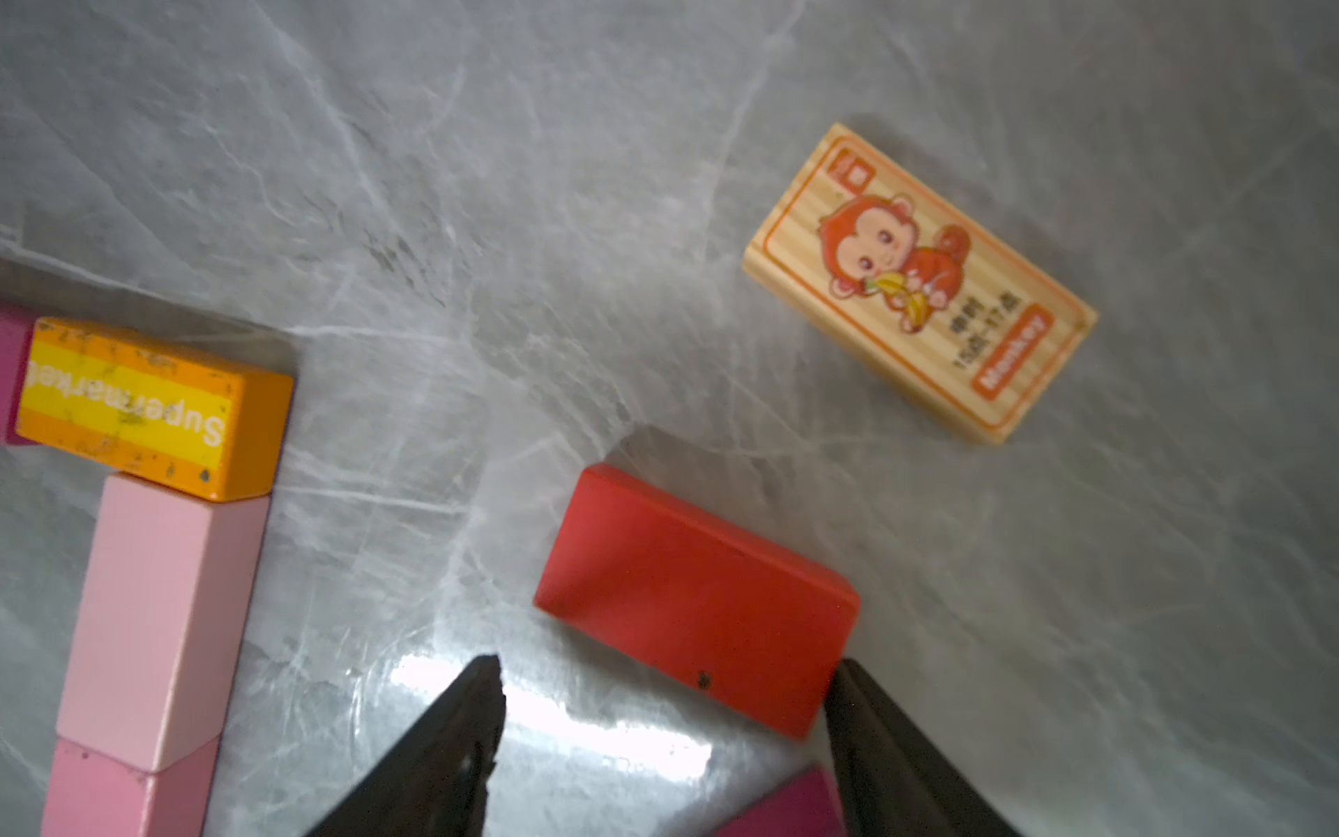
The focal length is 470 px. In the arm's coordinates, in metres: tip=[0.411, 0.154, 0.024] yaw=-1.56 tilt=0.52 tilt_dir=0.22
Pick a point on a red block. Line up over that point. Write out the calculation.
Red block: at (708, 602)
Going straight down, the gripper lands at: (667, 685)
Offset right in the picture ≈ 0.008 m
Offset up in the picture ≈ 0.016 m
Picture right, in the arm's axes = (cos(yaw), sin(yaw)) = (cos(-1.56), sin(-1.56)) = (0.011, -1.000)
Picture up, in the arm's axes = (-sin(yaw), cos(yaw)) = (1.000, 0.011)
Move = offset right × picture right + offset up × picture up = 0.008 × (0.011, -1.000) + 0.016 × (1.000, 0.011) = (0.016, -0.008) m
Goal = tip + move = (0.411, 0.154) + (0.016, -0.008) = (0.427, 0.146) m
Distance to move = √(0.016² + (-0.008)²) = 0.018 m
Lined up to begin with (within 0.02 m)? 0.018 < 0.02, so yes
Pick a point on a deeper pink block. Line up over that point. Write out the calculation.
Deeper pink block: at (802, 809)
Going straight down, the gripper lands at: (667, 685)
Offset right in the picture ≈ 0.028 m
Offset up in the picture ≈ -0.027 m
Picture right, in the arm's axes = (cos(yaw), sin(yaw)) = (cos(-1.56), sin(-1.56)) = (0.011, -1.000)
Picture up, in the arm's axes = (-sin(yaw), cos(yaw)) = (1.000, 0.011)
Move = offset right × picture right + offset up × picture up = 0.028 × (0.011, -1.000) + (-0.027) × (1.000, 0.011) = (-0.027, -0.028) m
Goal = tip + move = (0.411, 0.154) + (-0.027, -0.028) = (0.384, 0.126) m
Distance to move = √((-0.027)² + (-0.028)²) = 0.039 m
Lined up to begin with (within 0.02 m)? 0.039 ≥ 0.02, so no
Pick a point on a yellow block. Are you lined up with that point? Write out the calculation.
Yellow block: at (174, 413)
Going straight down, the gripper lands at: (667, 685)
Offset right in the picture ≈ -0.114 m
Offset up in the picture ≈ 0.051 m
Picture right, in the arm's axes = (cos(yaw), sin(yaw)) = (cos(-1.56), sin(-1.56)) = (0.011, -1.000)
Picture up, in the arm's axes = (-sin(yaw), cos(yaw)) = (1.000, 0.011)
Move = offset right × picture right + offset up × picture up = -0.114 × (0.011, -1.000) + 0.051 × (1.000, 0.011) = (0.050, 0.115) m
Goal = tip + move = (0.411, 0.154) + (0.050, 0.115) = (0.461, 0.269) m
Distance to move = √(0.050² + 0.115²) = 0.125 m
Lined up (within 0.02 m)? 0.125 ≥ 0.02, so no
